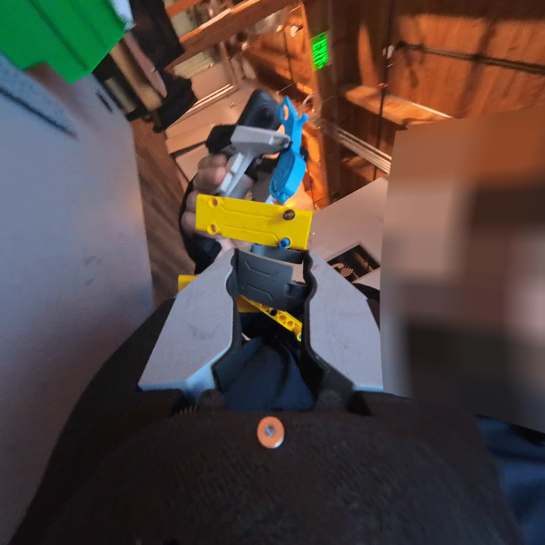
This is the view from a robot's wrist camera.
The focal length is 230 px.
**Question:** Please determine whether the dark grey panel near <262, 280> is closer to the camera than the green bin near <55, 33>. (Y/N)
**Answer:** Y

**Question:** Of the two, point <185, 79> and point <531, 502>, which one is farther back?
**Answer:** point <185, 79>

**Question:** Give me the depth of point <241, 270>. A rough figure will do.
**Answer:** about 12 centimeters

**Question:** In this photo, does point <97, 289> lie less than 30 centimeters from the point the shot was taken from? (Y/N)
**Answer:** Y

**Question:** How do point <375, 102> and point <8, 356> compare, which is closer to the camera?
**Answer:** point <8, 356>

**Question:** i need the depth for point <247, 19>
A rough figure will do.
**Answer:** about 281 centimeters

